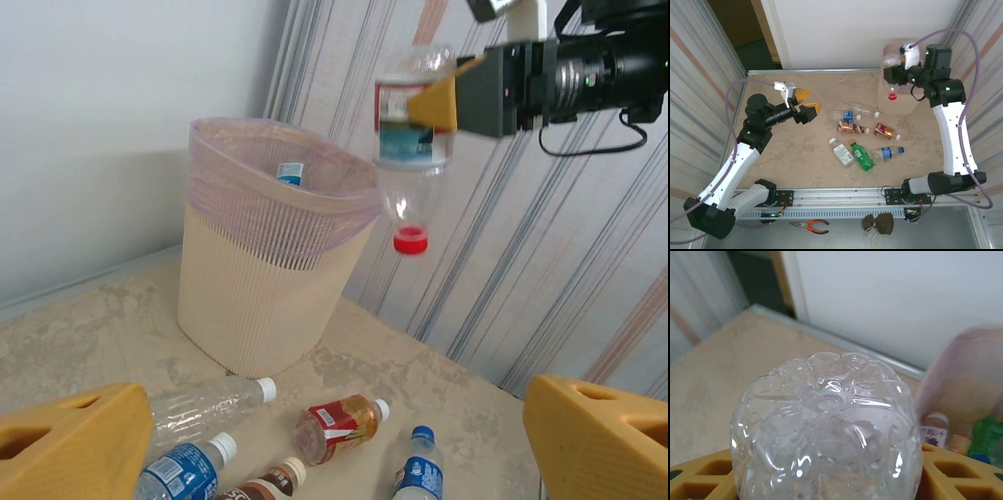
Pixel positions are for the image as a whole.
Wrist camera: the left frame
Query: Range to the bin near x=266, y=282?
Result: ~19.7in
Query: Range to pixel x=160, y=444?
Result: ~17.5in
Query: Range to pixel x=637, y=308?
Result: ~26.2in
Query: Range to pixel x=242, y=223?
Result: ~18.8in
Query: Range to pixel x=349, y=410?
Result: ~19.9in
Query: Range to pixel x=156, y=415?
Result: ~18.5in
Query: what depth is pixel x=268, y=368 at
Result: ~23.0in
